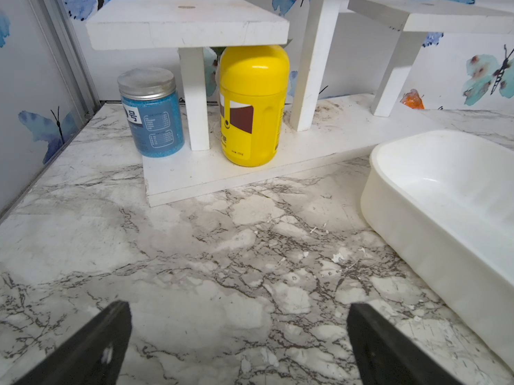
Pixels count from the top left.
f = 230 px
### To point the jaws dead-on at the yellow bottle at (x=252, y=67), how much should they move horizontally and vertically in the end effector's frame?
Go 1.3 cm to the right and 7.9 cm up.

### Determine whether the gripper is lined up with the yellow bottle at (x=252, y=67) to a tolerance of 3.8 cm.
nope

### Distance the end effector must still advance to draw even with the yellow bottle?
Close to 17.0 cm.

